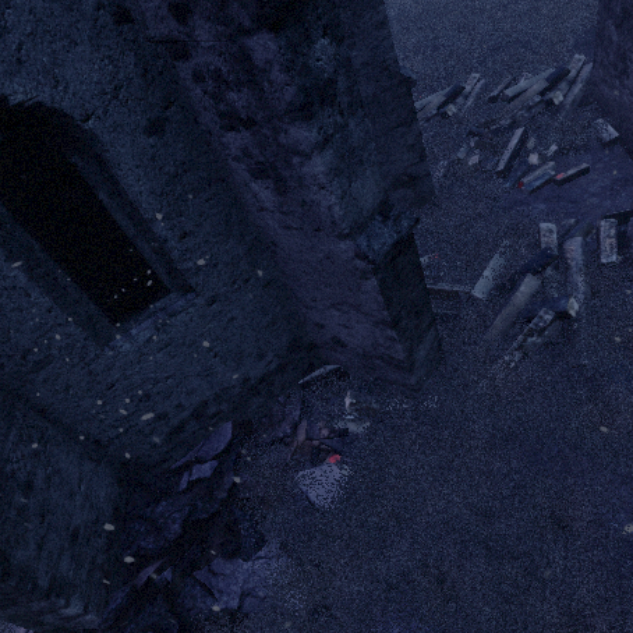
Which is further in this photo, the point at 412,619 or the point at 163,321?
the point at 163,321

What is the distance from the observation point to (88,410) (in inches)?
168

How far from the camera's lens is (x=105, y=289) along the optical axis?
392 centimetres

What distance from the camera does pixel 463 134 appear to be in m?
8.92

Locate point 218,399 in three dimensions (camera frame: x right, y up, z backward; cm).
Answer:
(-109, -94, -497)

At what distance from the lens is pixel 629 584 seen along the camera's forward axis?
305 cm

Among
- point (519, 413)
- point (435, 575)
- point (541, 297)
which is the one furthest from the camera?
point (541, 297)

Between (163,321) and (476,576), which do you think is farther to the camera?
(163,321)

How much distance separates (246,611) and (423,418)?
2.45 metres

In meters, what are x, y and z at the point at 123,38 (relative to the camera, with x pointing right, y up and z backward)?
(-1.29, 1.85, -3.15)

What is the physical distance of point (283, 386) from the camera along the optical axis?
537 cm

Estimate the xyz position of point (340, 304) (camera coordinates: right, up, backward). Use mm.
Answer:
(242, 100, -4351)

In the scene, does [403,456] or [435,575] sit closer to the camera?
[435,575]

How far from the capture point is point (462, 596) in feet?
11.5

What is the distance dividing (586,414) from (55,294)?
479 cm

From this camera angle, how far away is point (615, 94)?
23.6 feet

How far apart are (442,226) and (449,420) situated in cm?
326

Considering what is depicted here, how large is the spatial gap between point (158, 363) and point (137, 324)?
442 mm

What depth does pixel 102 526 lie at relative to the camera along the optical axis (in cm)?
411

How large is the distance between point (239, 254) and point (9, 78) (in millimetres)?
2005

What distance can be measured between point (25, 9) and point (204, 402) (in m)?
3.49

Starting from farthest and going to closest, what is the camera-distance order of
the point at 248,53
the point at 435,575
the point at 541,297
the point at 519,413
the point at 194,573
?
the point at 541,297 → the point at 519,413 → the point at 194,573 → the point at 435,575 → the point at 248,53

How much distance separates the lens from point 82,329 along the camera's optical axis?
3.92 m
